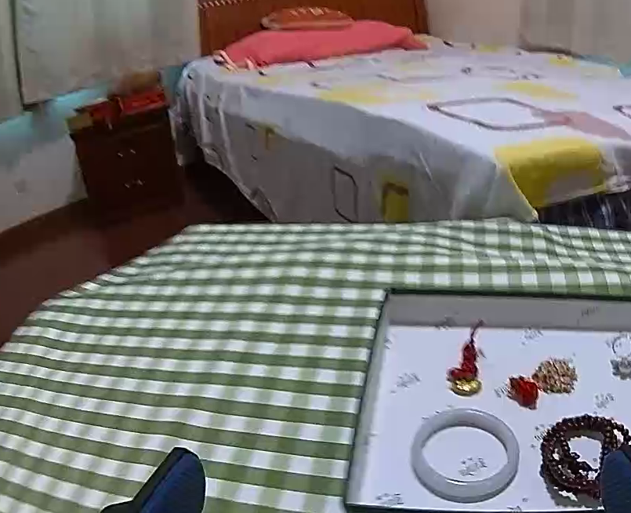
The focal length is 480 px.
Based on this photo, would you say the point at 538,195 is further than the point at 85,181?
No

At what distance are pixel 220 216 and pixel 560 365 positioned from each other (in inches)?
70.06

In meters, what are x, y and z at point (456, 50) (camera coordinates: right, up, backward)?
(0.608, 0.970, -2.033)

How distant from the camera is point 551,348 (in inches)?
13.91

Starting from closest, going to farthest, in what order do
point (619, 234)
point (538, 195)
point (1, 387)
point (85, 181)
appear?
1. point (1, 387)
2. point (619, 234)
3. point (538, 195)
4. point (85, 181)

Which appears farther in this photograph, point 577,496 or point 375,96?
point 375,96

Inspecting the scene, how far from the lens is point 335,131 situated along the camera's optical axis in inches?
37.55

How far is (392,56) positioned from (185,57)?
1.012 meters

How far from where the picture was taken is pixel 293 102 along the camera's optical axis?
114.5 cm

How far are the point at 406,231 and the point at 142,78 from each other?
1899mm

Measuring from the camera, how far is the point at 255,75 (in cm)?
168.0

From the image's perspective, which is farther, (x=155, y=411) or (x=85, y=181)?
(x=85, y=181)

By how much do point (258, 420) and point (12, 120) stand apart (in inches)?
92.64

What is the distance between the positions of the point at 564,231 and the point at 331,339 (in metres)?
0.361

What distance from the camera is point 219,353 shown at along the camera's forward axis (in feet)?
1.339

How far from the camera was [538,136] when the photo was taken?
2.187 feet

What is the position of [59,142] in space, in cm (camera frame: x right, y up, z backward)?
(-129.8, 59.6, -214.6)

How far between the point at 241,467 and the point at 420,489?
0.391ft

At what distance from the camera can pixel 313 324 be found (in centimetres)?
42.8

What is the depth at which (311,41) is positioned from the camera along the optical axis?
6.698ft

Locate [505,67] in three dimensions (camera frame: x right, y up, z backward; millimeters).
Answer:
(614, 664, -1468)

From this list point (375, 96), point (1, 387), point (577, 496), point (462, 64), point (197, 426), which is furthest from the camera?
point (462, 64)

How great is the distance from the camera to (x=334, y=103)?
37.70 inches
